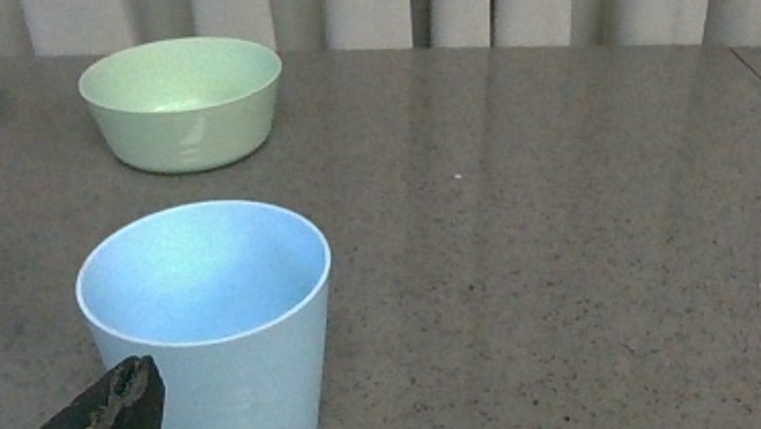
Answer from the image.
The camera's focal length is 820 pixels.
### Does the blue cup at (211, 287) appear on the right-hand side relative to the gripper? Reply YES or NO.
NO

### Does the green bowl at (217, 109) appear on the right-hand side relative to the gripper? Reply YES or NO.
NO

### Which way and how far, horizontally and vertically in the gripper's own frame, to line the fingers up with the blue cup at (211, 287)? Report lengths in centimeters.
You'd move 7.6 cm left and 10.6 cm down.

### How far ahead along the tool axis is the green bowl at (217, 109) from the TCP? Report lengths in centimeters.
About 33.4 cm, forward only.

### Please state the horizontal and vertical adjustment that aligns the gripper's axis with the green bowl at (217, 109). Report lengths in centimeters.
It's 11.0 cm left and 11.6 cm down.

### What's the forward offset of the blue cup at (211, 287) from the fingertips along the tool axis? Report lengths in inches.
Roughly 6.2 in.

